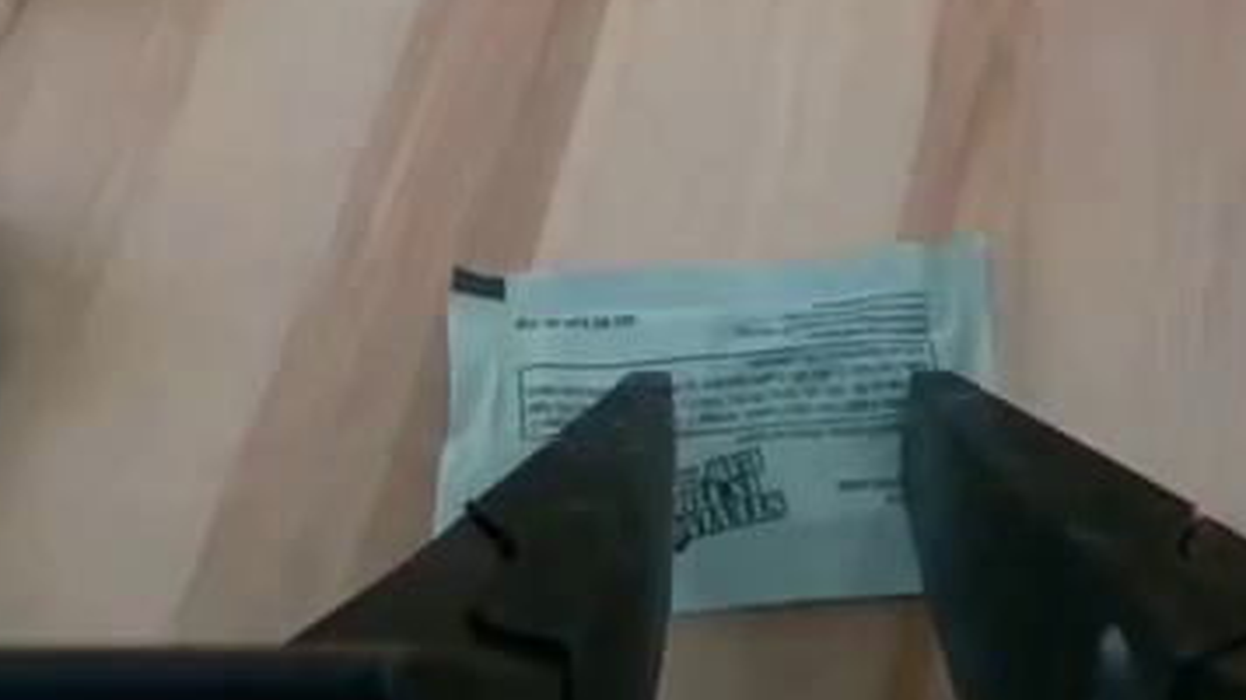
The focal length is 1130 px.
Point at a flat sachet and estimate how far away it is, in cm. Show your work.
Location: (726, 428)
Edge pixels: (703, 268), (727, 606)
Size in pixels = √((727 − 703)² + (606 − 268)²) = 339 px
Actual size ≈ 3.0 cm
Depth = focal length × actual size / size in pixels = 1130 × 3.0 / 339 = 10.0 cm
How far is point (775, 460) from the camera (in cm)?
9.9
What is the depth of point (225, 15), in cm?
11.6
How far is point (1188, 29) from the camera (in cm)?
11.0
